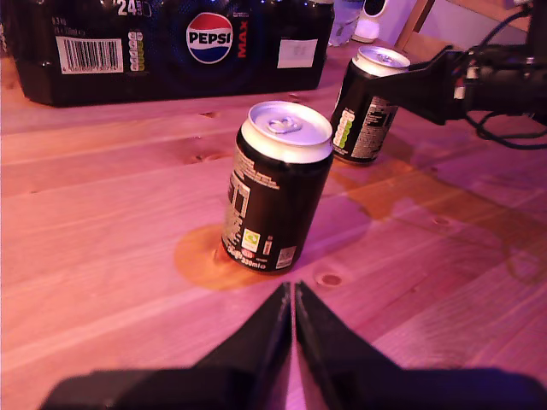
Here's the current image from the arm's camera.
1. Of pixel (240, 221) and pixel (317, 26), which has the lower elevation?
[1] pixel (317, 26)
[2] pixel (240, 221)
2
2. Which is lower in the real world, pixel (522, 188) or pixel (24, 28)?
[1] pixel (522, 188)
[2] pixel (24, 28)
1
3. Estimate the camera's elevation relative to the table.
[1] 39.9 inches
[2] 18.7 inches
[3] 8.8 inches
3
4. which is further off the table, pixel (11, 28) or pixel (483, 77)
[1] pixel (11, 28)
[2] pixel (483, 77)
2
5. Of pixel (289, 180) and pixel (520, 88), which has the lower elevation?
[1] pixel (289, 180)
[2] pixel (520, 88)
1
